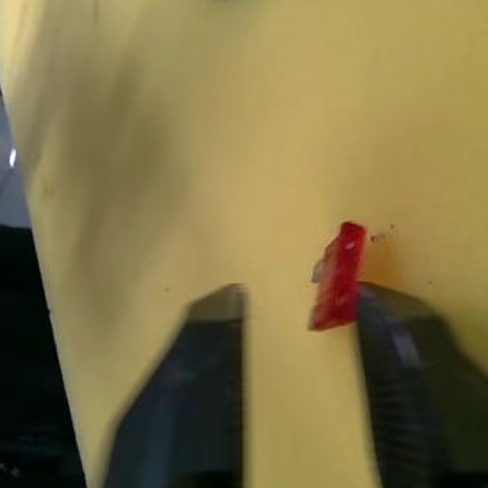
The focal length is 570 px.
Based on the photo, the length of the red small fuse seen at (337,298) is estimated at 2 cm.
